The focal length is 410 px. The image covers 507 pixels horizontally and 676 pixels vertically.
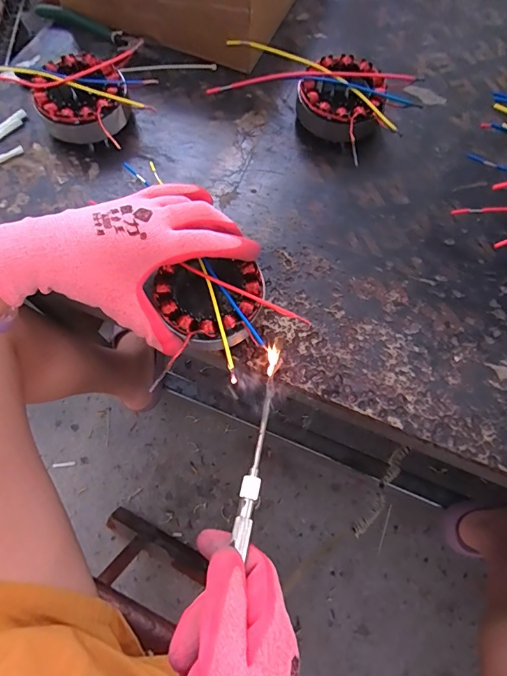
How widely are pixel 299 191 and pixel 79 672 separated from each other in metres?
0.424

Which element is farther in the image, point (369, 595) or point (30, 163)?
point (369, 595)

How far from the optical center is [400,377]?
0.333 metres

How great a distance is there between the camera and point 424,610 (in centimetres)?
74.3

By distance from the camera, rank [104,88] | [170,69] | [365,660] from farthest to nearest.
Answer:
1. [365,660]
2. [170,69]
3. [104,88]

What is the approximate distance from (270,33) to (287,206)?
227 millimetres

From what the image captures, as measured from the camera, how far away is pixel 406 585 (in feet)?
2.489

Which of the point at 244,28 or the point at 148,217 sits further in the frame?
the point at 244,28

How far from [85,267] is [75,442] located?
698 millimetres

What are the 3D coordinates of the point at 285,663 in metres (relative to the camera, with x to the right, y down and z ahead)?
(0.017, 0.166, 0.209)

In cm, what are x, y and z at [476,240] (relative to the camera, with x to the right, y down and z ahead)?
(20.8, -9.1, 38.1)

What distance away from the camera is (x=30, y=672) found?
27.6cm

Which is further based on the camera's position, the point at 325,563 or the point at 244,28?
the point at 325,563

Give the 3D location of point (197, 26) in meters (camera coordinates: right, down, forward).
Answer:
(-0.057, -0.320, 0.420)

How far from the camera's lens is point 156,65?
0.451 m

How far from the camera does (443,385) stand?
0.331 meters

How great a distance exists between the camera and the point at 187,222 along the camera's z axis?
29.7 centimetres

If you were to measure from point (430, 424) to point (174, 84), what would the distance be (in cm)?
42.4

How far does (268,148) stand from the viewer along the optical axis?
416 mm

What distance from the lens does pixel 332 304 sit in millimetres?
357

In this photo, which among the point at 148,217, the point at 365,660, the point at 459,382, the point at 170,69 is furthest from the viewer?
the point at 365,660

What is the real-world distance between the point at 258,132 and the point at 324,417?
586 mm

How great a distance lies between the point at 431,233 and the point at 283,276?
0.487ft
